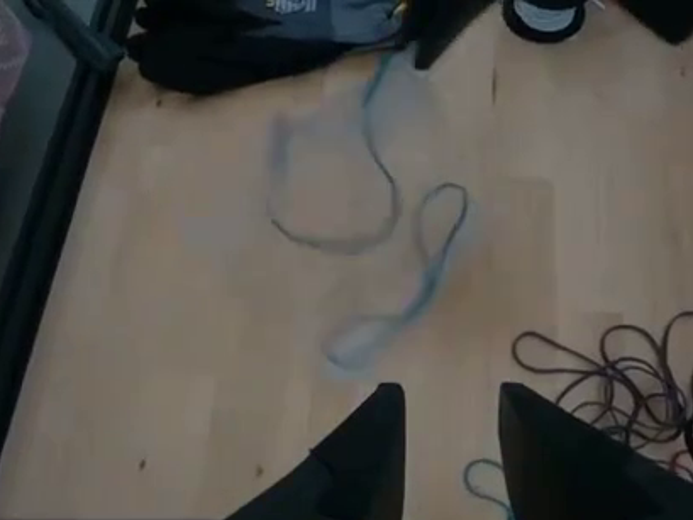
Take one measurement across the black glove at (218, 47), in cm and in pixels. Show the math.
Physical size ≈ 17.5 cm
Endpoints: (127, 47), (353, 47)
Size in the image = 353 - 127 = 226 px
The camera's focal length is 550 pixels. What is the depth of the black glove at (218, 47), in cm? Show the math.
Depth = focal length * physical size / size in the image = 550 * 17.5 / 226 = 42.6 cm
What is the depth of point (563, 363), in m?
0.35
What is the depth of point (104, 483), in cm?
32.7
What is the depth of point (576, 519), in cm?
7.0
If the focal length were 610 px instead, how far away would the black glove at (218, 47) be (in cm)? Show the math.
Depth = focal length * physical size / size in the image = 610 * 17.5 / 226 = 47.2 cm
